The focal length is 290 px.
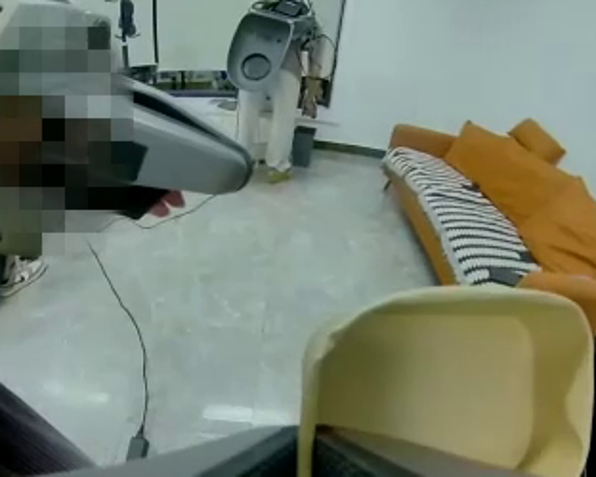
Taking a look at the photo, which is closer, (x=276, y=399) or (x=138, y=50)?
(x=276, y=399)

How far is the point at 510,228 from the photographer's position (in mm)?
1218

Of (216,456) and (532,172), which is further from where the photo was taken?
(532,172)

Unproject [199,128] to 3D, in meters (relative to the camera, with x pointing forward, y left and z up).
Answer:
(0.155, 0.054, 0.062)

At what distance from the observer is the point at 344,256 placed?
1.493 meters

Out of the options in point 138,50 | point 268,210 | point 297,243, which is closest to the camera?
point 297,243

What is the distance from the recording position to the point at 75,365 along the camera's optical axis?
837 millimetres

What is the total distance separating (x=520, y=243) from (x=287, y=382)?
1161mm

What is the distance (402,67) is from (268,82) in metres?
1.455

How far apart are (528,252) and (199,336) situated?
1397mm

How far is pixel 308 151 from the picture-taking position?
239.6cm

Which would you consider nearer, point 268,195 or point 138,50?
point 268,195

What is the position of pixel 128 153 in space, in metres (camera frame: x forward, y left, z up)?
(0.124, 0.078, 0.042)

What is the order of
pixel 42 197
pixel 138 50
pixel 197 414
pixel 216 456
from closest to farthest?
pixel 216 456 → pixel 42 197 → pixel 197 414 → pixel 138 50

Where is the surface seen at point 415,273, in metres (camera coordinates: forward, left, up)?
(1.433, -0.615, -0.174)

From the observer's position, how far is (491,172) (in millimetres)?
1489

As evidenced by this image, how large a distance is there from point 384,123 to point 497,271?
210.2cm

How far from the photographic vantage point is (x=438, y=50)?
7.190 feet

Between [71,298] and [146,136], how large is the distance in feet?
4.526

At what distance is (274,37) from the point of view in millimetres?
1461

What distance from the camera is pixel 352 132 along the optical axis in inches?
108.73

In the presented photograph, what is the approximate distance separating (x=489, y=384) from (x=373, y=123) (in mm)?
2865

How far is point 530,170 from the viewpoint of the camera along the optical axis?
1.224 metres
